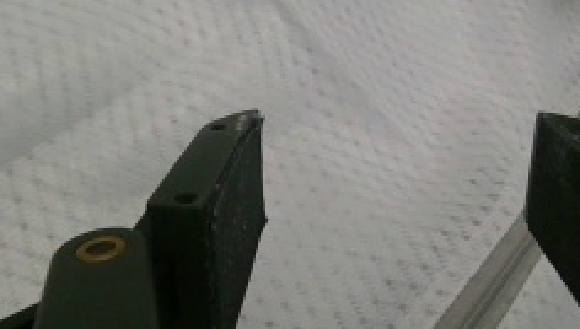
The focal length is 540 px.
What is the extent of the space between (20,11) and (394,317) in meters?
0.15

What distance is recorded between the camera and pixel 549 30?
23.3 centimetres

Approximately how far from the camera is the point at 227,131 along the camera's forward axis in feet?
0.33

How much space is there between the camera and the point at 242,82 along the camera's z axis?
0.18 meters

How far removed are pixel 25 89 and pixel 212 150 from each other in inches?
3.92

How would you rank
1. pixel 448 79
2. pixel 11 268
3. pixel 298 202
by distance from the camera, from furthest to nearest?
pixel 448 79 → pixel 298 202 → pixel 11 268

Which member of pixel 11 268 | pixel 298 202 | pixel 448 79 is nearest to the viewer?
pixel 11 268

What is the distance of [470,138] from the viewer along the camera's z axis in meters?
0.20

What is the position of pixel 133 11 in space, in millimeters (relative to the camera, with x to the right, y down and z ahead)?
(-52, -52, 184)

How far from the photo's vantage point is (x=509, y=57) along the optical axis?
8.64 inches

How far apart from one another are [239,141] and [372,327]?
0.09 meters

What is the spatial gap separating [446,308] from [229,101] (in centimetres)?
9.8

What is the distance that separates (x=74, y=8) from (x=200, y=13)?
0.04 m

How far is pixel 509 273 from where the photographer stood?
0.18 meters

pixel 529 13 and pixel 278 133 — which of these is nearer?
pixel 278 133

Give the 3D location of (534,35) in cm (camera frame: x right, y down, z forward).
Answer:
(11.0, -5.8, 22.9)

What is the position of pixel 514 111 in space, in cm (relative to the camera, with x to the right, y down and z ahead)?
(9.2, -2.1, 20.9)

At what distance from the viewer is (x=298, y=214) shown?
0.558 ft

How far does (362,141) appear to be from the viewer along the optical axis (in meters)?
0.19

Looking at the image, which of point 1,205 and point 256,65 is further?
point 256,65

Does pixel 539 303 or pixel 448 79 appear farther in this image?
pixel 448 79

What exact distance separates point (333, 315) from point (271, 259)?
2.5 cm

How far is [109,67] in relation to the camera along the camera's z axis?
0.17 metres
